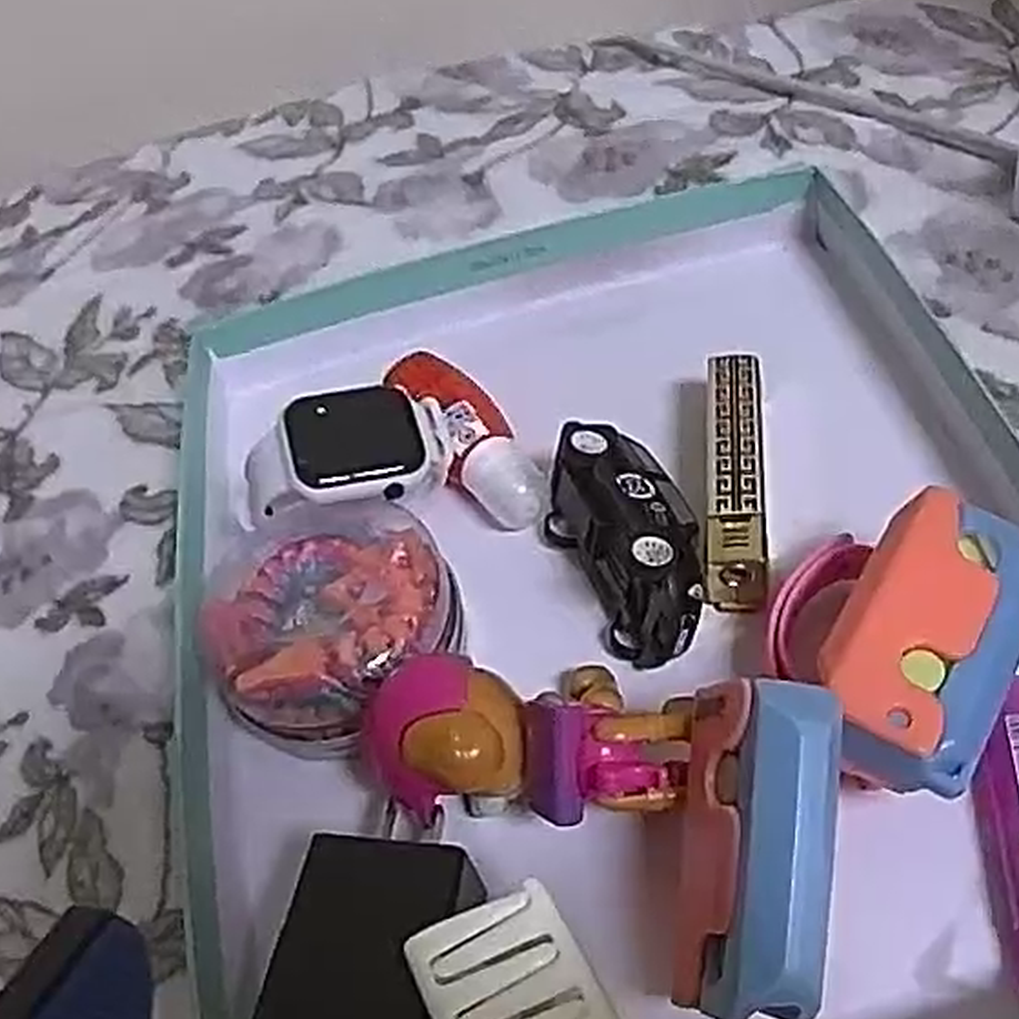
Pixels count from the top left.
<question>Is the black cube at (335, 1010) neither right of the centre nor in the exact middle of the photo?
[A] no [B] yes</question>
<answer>[B] yes</answer>
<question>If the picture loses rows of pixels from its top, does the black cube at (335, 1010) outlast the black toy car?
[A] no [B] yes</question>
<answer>[B] yes</answer>
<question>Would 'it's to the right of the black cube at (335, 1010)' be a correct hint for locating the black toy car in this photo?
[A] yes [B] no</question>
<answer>[A] yes</answer>
